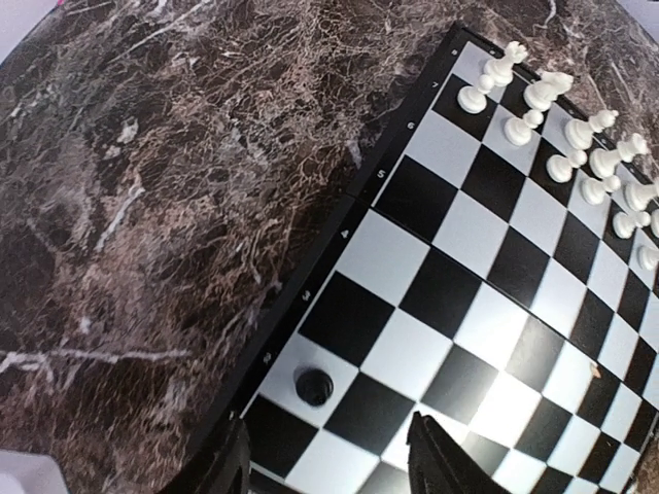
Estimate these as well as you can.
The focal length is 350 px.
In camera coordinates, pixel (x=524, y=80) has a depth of 175 millimeters.
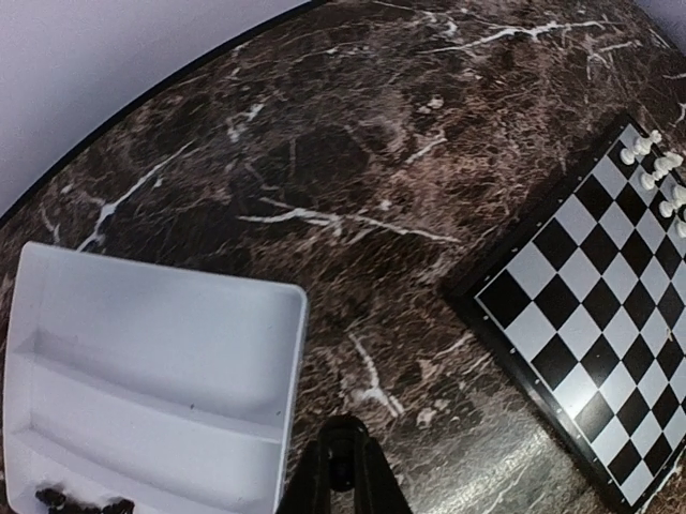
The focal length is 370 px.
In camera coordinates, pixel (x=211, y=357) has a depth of 258 millimeters.
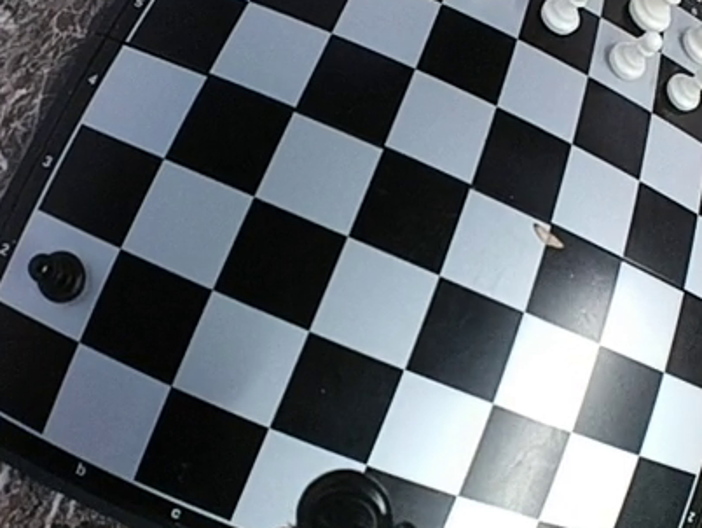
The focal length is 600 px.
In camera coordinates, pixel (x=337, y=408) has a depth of 177 millimeters.
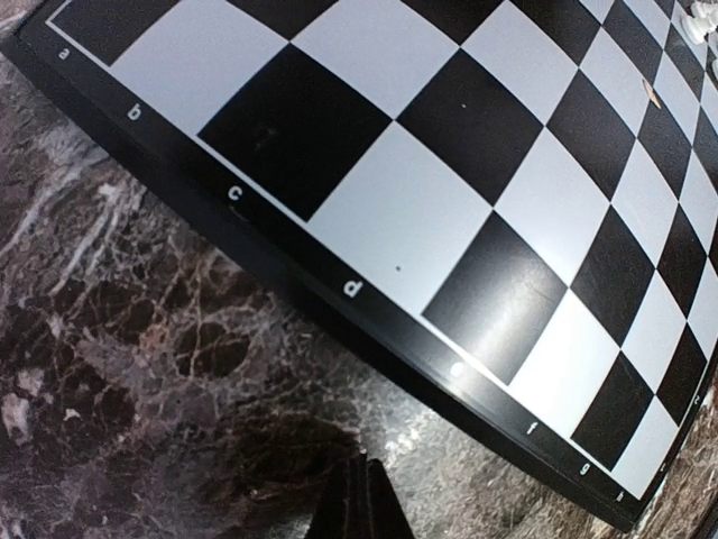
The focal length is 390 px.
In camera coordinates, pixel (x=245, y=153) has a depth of 76 millimeters.
